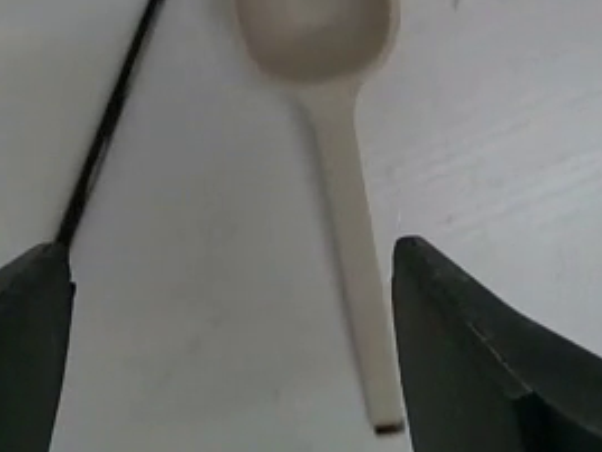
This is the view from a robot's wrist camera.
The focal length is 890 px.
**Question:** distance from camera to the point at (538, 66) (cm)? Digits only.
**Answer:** 25.9

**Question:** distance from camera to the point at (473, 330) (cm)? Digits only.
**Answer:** 10.2

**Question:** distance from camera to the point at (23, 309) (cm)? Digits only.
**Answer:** 11.9

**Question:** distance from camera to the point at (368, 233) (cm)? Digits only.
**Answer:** 28.0

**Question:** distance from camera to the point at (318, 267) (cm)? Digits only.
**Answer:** 28.6

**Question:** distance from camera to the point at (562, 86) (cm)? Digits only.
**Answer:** 26.2

